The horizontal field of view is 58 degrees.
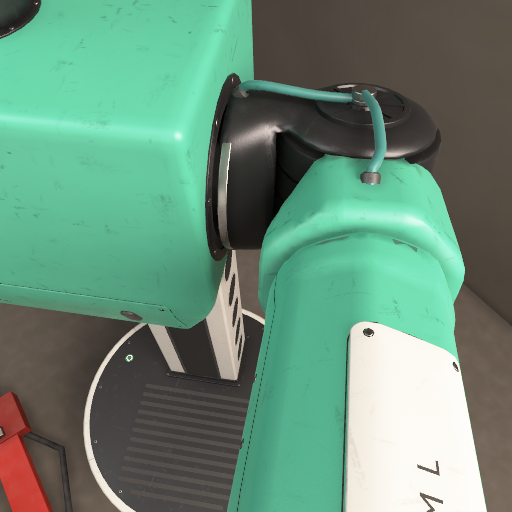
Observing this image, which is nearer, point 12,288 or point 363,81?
point 12,288

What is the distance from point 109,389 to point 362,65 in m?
1.252

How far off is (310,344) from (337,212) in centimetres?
7.2

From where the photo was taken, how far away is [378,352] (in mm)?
171

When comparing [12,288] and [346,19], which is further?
[346,19]

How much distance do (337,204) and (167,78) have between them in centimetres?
11.6

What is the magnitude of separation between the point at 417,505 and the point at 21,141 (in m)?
0.246

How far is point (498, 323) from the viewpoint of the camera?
156.7cm

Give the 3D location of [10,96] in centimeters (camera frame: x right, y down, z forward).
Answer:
(-13.1, -8.5, 24.8)

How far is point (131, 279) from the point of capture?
1.183 feet

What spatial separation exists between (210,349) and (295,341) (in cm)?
86.6

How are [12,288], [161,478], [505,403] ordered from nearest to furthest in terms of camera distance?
[12,288] → [161,478] → [505,403]

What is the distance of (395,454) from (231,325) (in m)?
0.835

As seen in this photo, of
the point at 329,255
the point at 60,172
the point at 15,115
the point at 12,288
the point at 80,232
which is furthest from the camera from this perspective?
the point at 12,288

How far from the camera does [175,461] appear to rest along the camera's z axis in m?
1.095

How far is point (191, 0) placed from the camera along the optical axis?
29.8 centimetres

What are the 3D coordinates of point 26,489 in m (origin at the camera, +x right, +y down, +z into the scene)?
(-0.621, 0.632, 1.260)

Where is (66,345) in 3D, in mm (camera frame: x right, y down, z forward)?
(-634, 299, 1557)

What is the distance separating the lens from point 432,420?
0.518 feet

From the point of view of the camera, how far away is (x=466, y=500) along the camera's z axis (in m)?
0.142

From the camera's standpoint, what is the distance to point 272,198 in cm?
32.6

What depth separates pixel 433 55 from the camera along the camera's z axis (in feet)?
4.192
